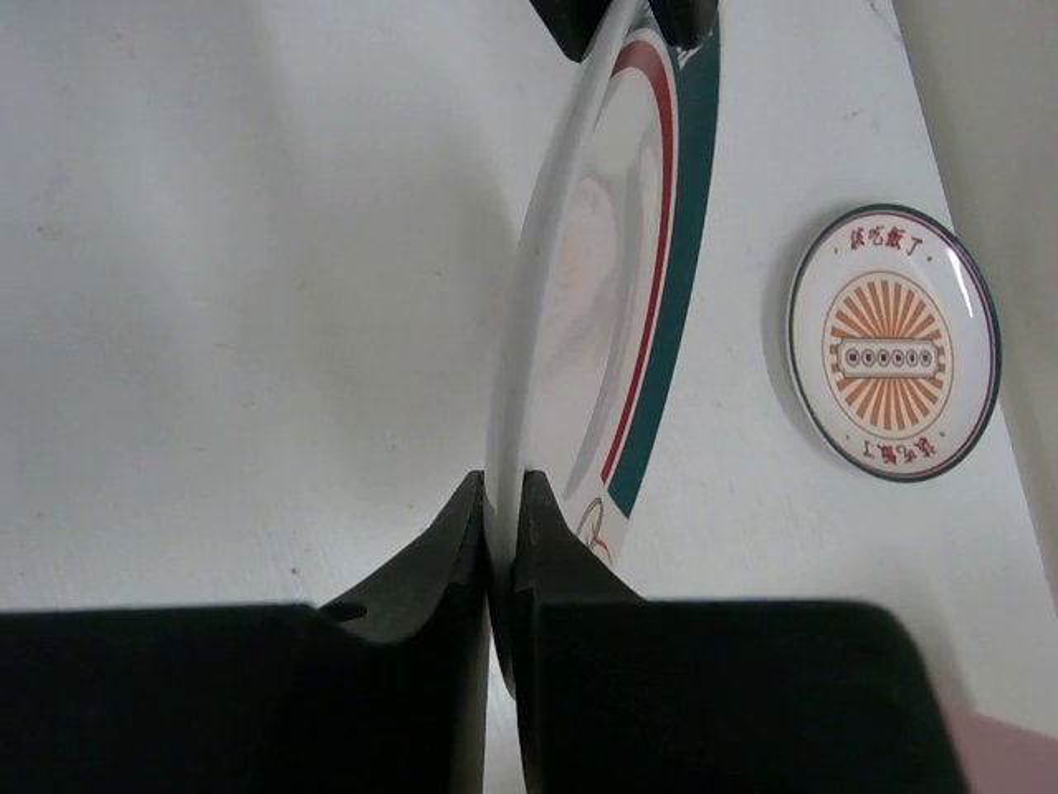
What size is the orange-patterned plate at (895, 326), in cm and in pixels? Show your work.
Actual span ≈ 17.6 cm
Edge pixels: (895, 205), (895, 478)
Apparent span = 478 − 205 = 273 px
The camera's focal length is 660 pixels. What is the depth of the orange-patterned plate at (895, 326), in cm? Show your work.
Distance from the camera = focal length × actual span ÷ apparent span = 660 × 17.6 ÷ 273 = 42.5 cm
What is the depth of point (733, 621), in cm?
3.4
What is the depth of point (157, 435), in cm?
29.1
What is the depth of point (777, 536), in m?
0.394
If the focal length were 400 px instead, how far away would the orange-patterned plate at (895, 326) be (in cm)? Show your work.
Distance from the camera = focal length × actual span ÷ apparent span = 400 × 17.6 ÷ 273 = 25.8 cm
